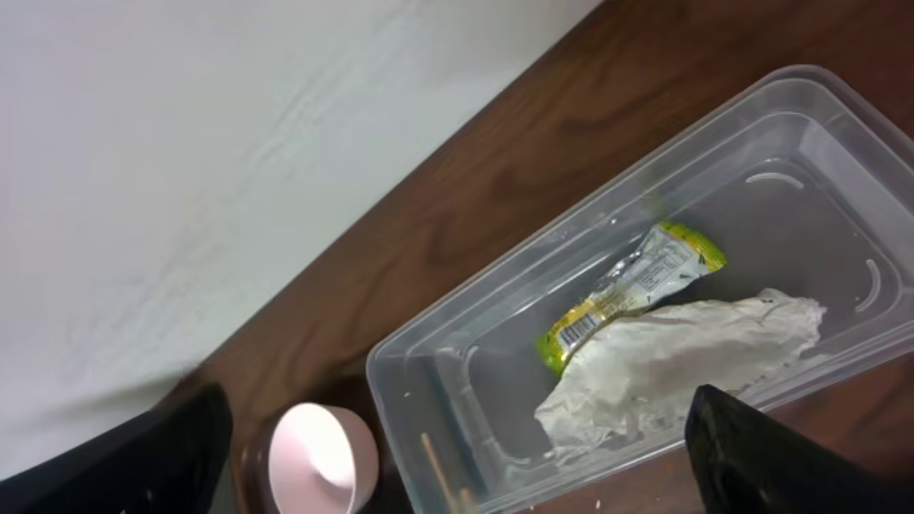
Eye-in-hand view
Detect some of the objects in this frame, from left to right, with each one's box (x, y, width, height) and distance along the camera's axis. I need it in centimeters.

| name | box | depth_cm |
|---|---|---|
| pink cup | [268, 404, 110, 110] | 47.3 |
| clear plastic container | [367, 66, 547, 447] | 28.5 |
| crumpled white paper | [536, 288, 289, 165] | 29.8 |
| yellow snack wrapper | [536, 221, 191, 155] | 30.2 |

